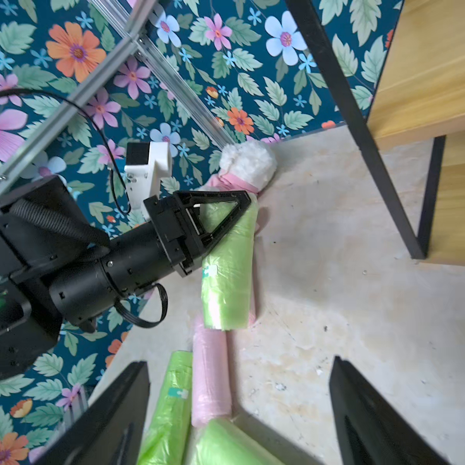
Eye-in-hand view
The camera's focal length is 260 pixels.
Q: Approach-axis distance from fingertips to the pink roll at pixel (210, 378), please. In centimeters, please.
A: Around 15.6 centimeters.
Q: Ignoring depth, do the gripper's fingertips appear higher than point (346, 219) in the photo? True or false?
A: False.
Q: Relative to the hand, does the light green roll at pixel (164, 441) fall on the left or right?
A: Left.
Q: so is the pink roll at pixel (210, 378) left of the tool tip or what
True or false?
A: True.
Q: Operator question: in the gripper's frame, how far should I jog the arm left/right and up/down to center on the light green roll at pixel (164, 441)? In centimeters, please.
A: Left: 8.4 centimeters / down: 27.0 centimeters.
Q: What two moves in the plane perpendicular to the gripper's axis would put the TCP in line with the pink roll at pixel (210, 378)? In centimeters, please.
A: Left: 2.9 centimeters / down: 22.6 centimeters.
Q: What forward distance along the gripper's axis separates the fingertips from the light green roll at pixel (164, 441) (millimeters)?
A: Around 110 millimeters.
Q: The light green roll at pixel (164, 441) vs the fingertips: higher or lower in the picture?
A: Lower.
